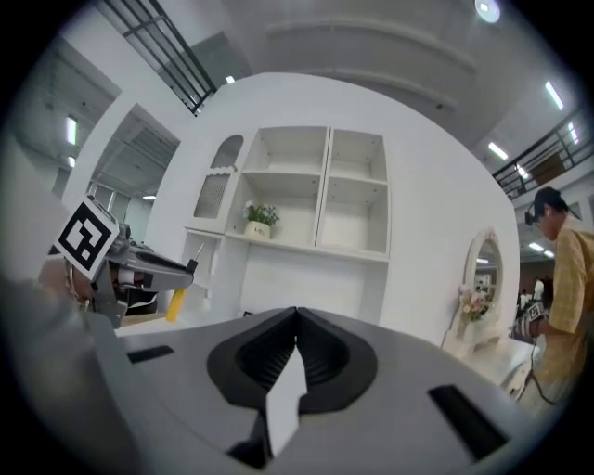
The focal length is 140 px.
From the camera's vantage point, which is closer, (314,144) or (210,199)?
(210,199)

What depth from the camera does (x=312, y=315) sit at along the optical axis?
91mm

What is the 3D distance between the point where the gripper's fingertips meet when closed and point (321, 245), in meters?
0.421

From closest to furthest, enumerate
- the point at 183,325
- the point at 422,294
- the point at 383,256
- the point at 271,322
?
1. the point at 271,322
2. the point at 383,256
3. the point at 183,325
4. the point at 422,294

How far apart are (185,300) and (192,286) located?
9.3 cm

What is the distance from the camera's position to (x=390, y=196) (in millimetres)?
503

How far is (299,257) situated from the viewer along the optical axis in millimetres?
768

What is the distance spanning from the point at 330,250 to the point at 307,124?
66.8 cm

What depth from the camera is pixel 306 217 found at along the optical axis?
0.788 meters

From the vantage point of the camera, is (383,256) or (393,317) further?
(393,317)

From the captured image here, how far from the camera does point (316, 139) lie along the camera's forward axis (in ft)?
2.306

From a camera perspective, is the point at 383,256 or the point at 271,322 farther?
the point at 383,256

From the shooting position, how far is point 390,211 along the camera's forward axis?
0.494 m

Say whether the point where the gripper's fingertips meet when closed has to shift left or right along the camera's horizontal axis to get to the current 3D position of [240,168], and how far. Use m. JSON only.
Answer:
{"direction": "left", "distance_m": 0.274}

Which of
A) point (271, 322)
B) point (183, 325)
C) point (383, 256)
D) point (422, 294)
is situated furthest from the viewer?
point (422, 294)

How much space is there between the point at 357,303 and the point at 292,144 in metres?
0.999

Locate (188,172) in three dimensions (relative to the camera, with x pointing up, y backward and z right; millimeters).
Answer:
(611, -1034, -1011)

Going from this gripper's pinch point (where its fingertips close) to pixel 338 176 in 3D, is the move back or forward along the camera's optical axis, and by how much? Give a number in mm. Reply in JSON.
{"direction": "forward", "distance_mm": 443}

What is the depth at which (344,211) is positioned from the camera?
76.5 centimetres

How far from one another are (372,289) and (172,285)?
2.223 feet

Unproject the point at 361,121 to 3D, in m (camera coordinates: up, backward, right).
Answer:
(0.915, -0.860, 0.501)

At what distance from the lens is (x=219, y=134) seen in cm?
105.7

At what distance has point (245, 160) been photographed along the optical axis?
2.065 ft

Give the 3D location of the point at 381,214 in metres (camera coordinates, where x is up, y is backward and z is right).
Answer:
(0.102, -0.556, 0.368)

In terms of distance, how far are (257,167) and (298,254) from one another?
22.09 inches

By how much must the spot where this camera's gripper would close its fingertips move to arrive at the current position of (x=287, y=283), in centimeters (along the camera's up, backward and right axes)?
(-19.9, -64.4, -5.2)

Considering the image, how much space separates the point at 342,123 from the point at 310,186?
706mm
